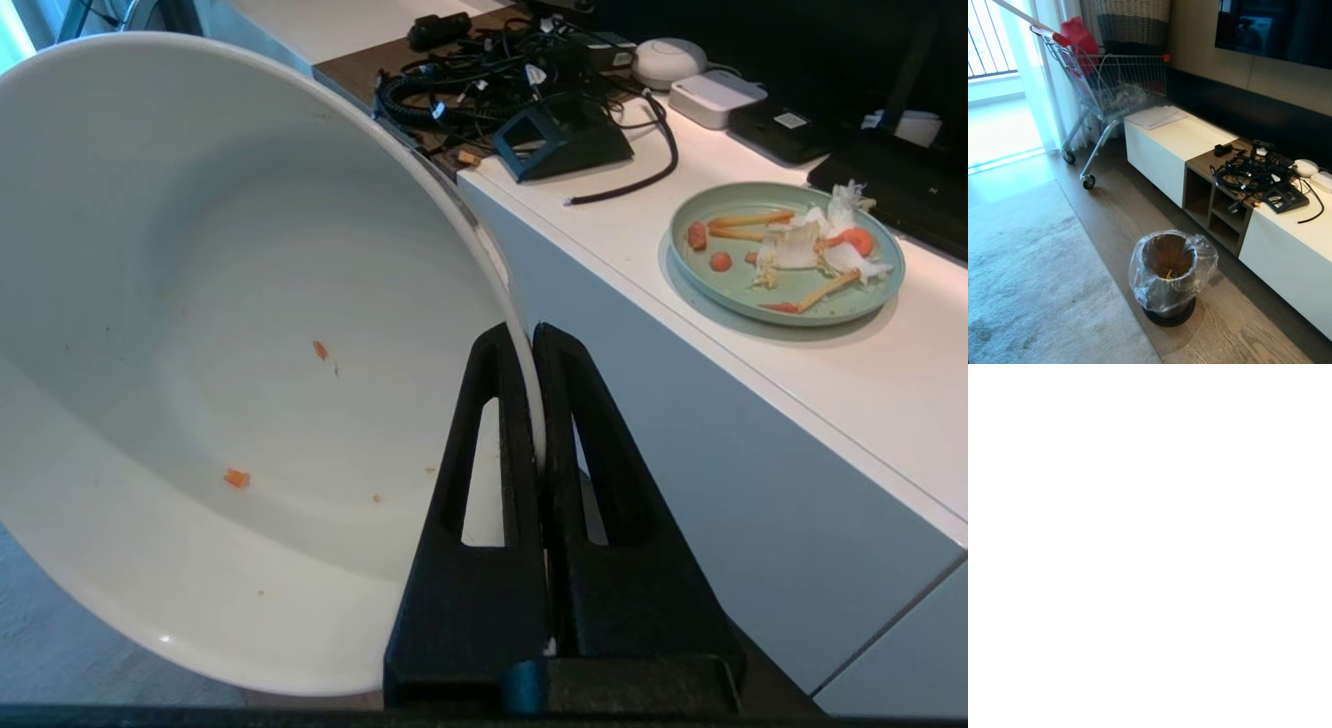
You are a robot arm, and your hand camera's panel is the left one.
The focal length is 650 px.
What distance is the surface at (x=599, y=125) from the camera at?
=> ~69.6 centimeters
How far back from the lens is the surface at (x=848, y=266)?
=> ~57.0 centimeters
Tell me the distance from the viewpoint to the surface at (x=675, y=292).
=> ~57.7 centimeters
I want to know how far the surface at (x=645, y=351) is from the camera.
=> ~59.1 centimeters
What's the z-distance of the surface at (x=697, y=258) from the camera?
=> ~59.3 centimeters
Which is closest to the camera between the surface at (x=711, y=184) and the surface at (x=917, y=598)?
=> The surface at (x=917, y=598)
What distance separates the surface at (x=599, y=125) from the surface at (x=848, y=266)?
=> ~28.7 centimeters
